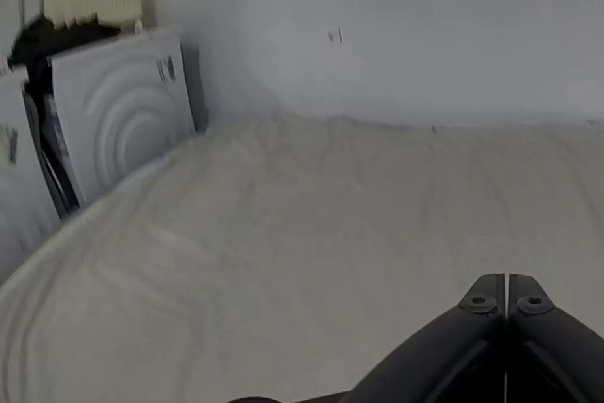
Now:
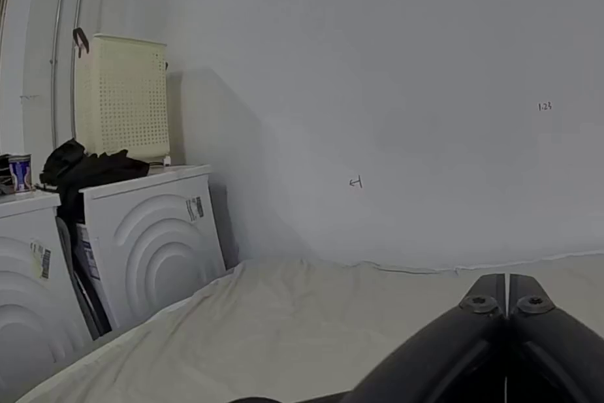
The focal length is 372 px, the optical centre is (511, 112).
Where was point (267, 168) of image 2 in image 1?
[242, 24]
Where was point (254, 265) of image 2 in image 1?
[226, 125]
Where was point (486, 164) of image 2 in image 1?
[472, 22]
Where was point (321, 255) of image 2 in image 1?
[294, 113]
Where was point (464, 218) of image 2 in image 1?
[444, 76]
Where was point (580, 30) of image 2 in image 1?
out of view
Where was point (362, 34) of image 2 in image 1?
out of view
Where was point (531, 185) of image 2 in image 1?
[516, 49]
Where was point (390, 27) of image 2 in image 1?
out of view
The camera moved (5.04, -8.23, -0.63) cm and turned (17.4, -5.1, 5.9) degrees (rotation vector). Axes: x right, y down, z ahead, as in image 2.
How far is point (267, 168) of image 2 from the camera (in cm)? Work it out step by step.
Match in image 1: (242, 24)
Lens distortion: too large to triangulate
Depth by eye ≈ 119.2 cm
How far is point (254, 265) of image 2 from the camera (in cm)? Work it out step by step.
Match in image 1: (226, 125)
Lens distortion: too large to triangulate
Depth by eye ≈ 97.3 cm
